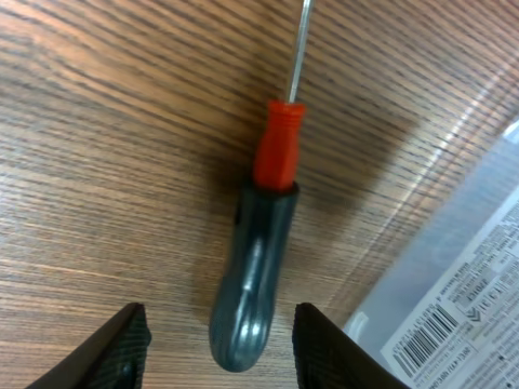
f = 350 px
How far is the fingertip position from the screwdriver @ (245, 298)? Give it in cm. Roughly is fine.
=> 2 cm
